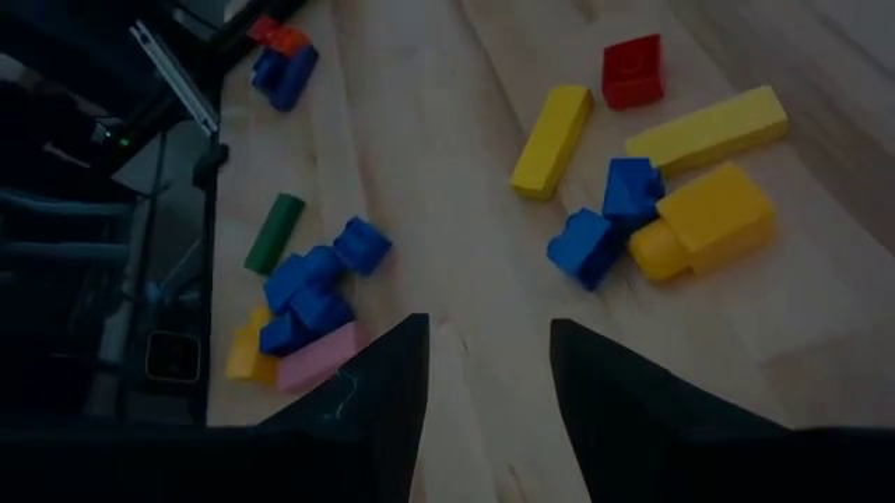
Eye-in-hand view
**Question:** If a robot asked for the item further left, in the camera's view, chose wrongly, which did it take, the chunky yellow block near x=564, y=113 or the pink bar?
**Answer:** the chunky yellow block

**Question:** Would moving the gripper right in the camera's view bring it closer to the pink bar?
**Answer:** no

